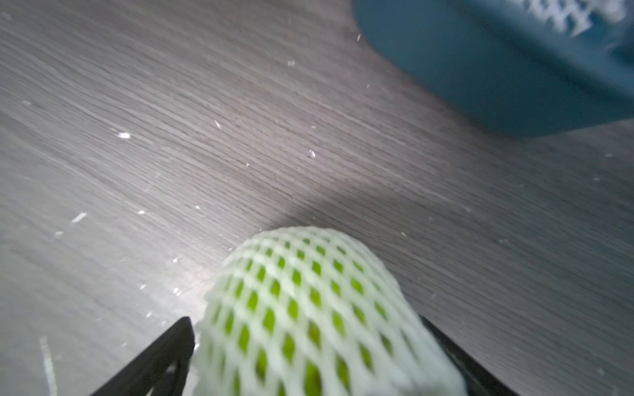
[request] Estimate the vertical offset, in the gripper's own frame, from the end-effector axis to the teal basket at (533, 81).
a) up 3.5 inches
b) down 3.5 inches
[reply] a)
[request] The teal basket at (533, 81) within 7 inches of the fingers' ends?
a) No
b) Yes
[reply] b)
